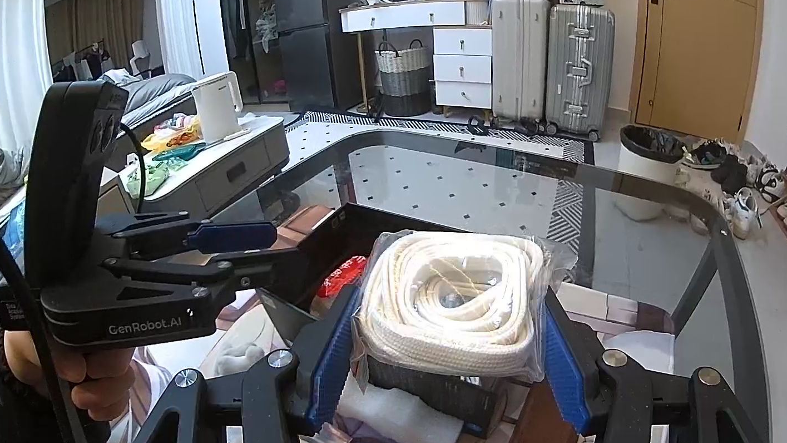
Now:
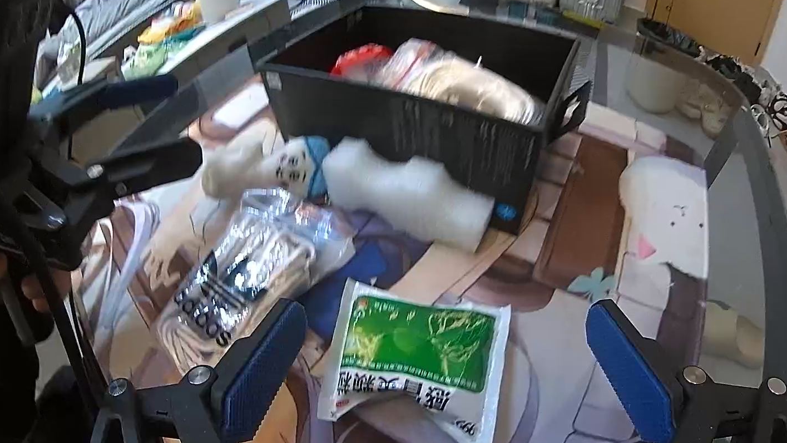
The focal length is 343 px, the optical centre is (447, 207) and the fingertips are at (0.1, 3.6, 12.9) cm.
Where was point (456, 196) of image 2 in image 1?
[431, 422]
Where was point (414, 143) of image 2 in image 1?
[393, 379]
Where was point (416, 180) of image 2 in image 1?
[396, 414]
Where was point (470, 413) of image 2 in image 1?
out of view
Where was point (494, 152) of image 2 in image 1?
[458, 397]
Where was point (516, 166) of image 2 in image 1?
[478, 406]
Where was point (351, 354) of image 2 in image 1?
out of view
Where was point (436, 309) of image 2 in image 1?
out of view
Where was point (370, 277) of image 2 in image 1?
out of view
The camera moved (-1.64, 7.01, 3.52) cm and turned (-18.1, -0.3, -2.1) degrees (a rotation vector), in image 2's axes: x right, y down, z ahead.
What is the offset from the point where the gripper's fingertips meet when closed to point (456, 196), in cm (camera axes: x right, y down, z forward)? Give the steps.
Same point in image 1: (431, 422)
Lens distortion: too large to triangulate
Estimated depth ≈ 16.4 cm
Right of the camera = (x - centre x) · depth / focal length = (456 - 447) · 16.4 / 343 = 0.4 cm
Down from the camera = (y - centre y) · depth / focal length = (196 - 207) · 16.4 / 343 = -0.5 cm
From the fingertips = (right, down, depth) - fingertips = (0.4, -0.5, 16.4) - (0.1, 3.6, 12.9) = (0.3, -4.1, 3.5) cm
Would closing now pinch that exact spot? no
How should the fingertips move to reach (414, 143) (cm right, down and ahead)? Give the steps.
Same point in image 1: (393, 379)
Lens distortion: too large to triangulate
Estimated depth ≈ 16.6 cm
Right of the camera = (x - centre x) · depth / focal length = (414 - 447) · 16.6 / 343 = -1.6 cm
Down from the camera = (y - centre y) · depth / focal length = (143 - 207) · 16.6 / 343 = -3.1 cm
From the fingertips = (right, down, depth) - fingertips = (-1.6, -3.1, 16.6) - (0.1, 3.6, 12.9) = (-1.7, -6.7, 3.7) cm
Would closing now pinch that exact spot? no
